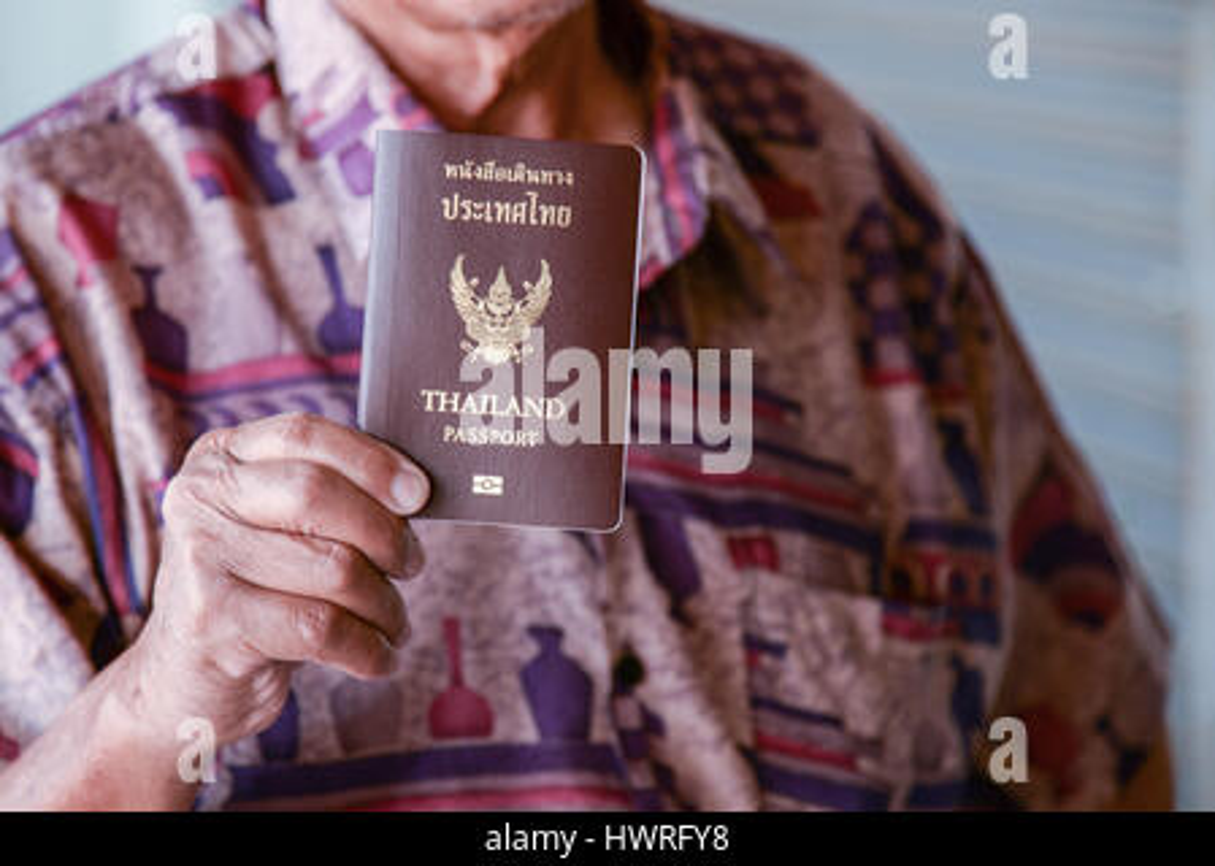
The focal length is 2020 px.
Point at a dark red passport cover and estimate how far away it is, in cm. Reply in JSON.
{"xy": [504, 323], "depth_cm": 64.5}
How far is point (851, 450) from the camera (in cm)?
83.5
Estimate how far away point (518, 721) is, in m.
0.746
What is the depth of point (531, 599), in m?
0.756
